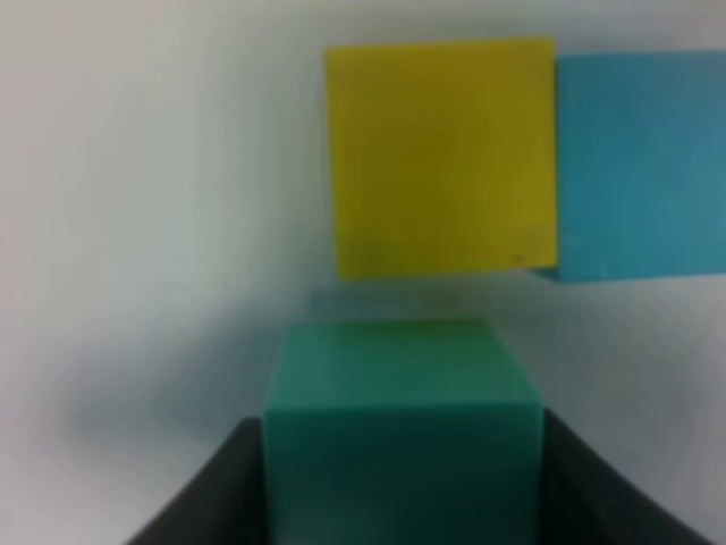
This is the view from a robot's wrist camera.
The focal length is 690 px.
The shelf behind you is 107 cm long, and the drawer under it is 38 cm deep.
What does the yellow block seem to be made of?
It looks like smooth plastic or painted wood, but it's hard to be sure.
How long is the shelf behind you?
107 cm
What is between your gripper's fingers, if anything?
A green block
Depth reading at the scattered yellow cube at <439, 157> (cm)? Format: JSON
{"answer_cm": 12}
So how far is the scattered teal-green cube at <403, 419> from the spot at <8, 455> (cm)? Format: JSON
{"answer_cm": 10}
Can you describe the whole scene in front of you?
A yellow block and a blue block sit side by side on a pale, plain surface. A green block is closer to you, between the dark fingers of your gripper. The view is slightly blurry, with soft shadows on the surface.
